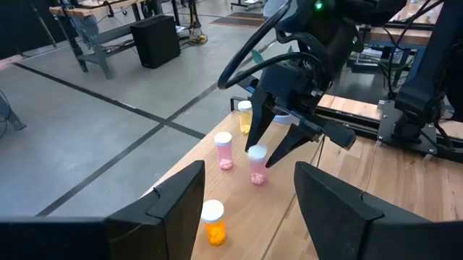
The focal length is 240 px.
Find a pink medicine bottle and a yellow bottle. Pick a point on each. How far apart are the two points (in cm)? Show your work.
Pink medicine bottle: pixel (222, 138), depth ≈ 35.2 cm
Yellow bottle: pixel (213, 212), depth ≈ 25.5 cm
Offset in the image plane ≈ 7.9 cm
Depth offset = 35.2 − 25.5 = 9.7 cm
Straight-line distance = √(offset in the image plane² + depth offset²) = √(7.9² + 9.7²) = 12.5 cm
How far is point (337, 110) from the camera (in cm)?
74.5
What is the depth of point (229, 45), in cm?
382.7
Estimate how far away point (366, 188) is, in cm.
51.1
